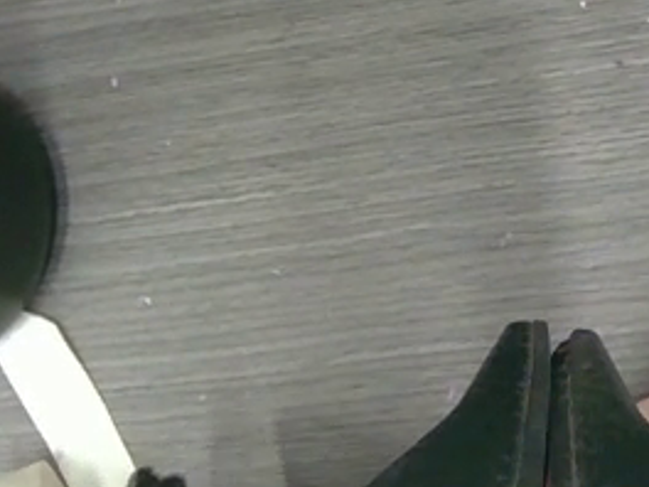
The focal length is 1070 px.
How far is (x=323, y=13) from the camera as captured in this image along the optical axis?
1.084ft

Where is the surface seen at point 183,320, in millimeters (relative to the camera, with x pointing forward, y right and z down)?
(347, -41, 24)

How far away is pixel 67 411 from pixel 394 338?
0.111m

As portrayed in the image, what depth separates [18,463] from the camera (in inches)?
14.54

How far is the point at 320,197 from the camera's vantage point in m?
0.329

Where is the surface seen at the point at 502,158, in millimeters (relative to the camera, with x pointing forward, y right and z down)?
(307, 52, -25)

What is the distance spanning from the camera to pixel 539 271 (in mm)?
302

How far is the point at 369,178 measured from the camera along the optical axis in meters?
0.323

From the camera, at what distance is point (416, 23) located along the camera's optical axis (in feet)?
1.044

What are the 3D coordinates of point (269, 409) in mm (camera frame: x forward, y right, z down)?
(335, -15, 50)

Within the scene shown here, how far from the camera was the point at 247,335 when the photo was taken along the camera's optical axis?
1.110ft

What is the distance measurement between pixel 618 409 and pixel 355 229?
0.222 meters

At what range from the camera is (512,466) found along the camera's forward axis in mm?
92

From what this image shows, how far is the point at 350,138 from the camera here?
0.326 m

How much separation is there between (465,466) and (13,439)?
30.1cm
